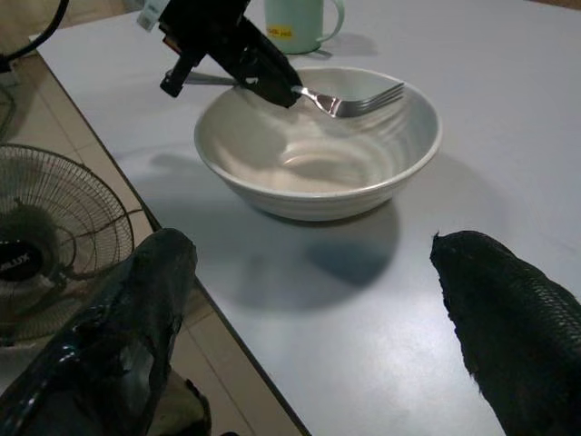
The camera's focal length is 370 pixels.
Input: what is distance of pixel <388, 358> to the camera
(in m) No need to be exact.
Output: 0.19 m
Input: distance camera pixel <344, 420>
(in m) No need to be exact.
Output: 0.17 m
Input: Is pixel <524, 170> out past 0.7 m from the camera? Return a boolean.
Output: False
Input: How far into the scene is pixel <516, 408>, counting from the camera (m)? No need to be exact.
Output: 0.07 m
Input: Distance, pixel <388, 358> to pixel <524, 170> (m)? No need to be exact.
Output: 0.20 m
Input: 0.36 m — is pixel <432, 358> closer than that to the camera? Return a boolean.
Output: True
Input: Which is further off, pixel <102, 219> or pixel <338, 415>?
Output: Pixel <102, 219>
